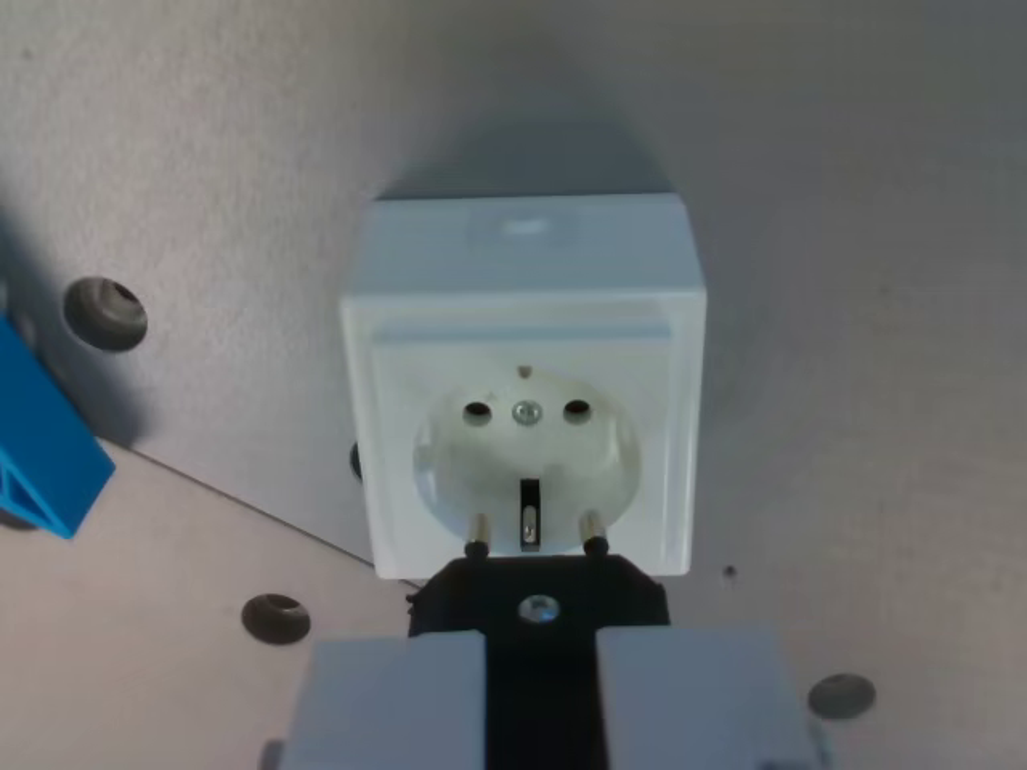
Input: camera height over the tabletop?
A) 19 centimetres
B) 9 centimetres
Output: A
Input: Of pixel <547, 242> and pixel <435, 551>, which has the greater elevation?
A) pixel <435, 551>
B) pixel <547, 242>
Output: A
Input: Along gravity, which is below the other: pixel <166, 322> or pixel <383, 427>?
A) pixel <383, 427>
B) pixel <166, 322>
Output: B
